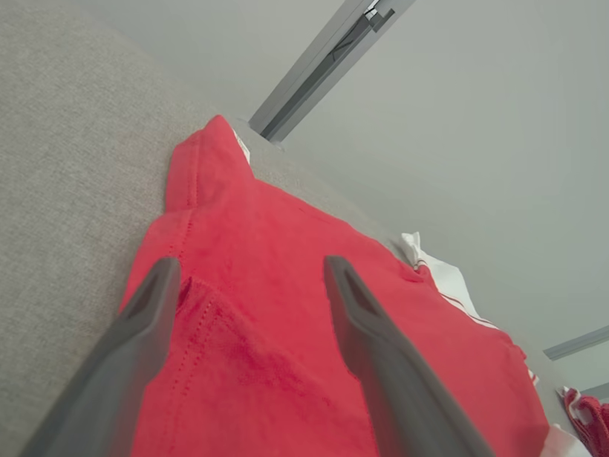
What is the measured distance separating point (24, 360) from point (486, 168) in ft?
2.357

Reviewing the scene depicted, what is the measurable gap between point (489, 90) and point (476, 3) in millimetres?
132

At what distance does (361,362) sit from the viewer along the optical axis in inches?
3.18

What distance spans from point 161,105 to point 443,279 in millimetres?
328

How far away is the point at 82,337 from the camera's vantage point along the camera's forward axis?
0.380 feet

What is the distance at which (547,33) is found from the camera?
20.72 inches

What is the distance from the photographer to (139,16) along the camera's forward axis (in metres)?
0.481

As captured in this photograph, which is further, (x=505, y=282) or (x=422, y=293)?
(x=505, y=282)

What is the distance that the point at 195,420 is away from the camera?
0.122 metres

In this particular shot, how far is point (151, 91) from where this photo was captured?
238 millimetres

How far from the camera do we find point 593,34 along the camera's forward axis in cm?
52.7

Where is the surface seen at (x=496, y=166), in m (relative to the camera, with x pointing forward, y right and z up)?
(0.677, 0.332, 0.110)

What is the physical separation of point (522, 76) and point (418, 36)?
0.172 metres

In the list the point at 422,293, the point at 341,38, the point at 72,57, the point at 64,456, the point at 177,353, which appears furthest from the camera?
the point at 341,38

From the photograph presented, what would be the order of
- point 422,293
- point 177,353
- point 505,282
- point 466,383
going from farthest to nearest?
point 505,282 → point 422,293 → point 466,383 → point 177,353

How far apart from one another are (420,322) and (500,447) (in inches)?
3.79

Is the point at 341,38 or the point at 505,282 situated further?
the point at 505,282

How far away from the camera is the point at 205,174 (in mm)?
182

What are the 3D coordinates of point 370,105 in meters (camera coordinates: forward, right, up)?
(0.600, 0.104, 0.198)

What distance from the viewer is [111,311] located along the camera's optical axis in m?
0.128

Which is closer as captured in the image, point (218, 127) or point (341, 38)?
point (218, 127)

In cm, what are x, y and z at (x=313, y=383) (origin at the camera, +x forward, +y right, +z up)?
(16.2, 0.4, -6.7)
